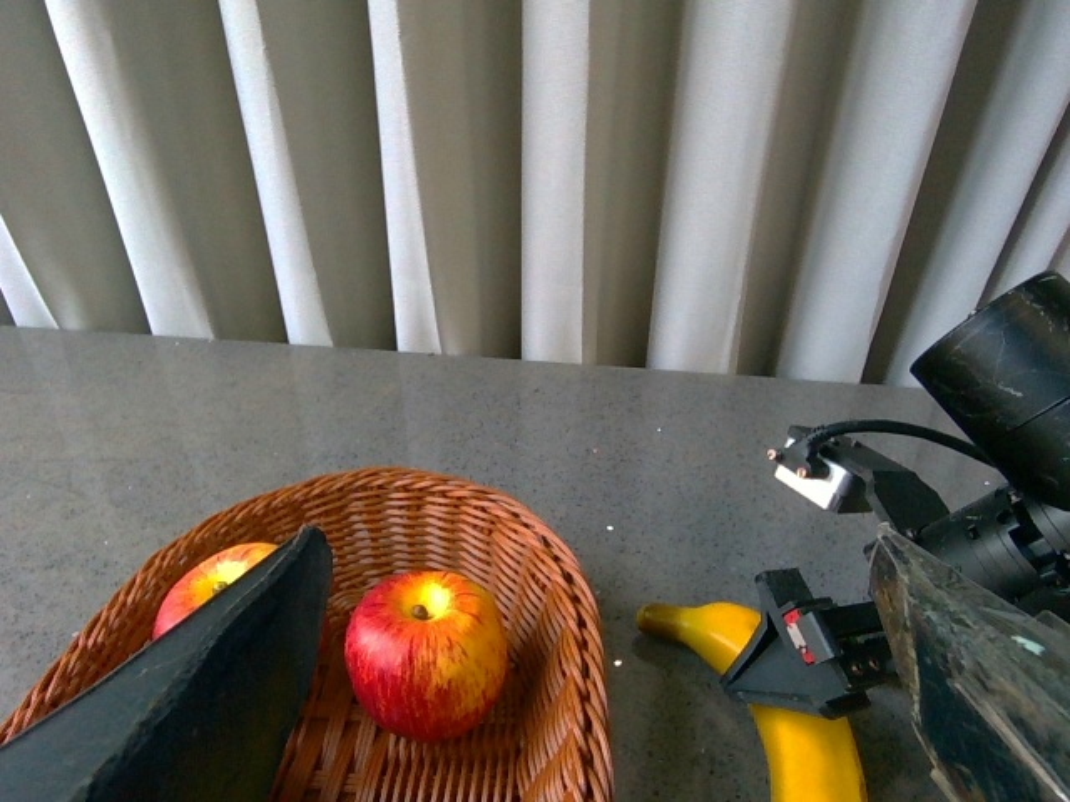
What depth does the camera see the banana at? 0.291 m
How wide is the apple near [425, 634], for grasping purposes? 0.072 m
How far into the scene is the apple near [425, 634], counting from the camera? 0.286 m
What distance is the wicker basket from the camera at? 0.406 m
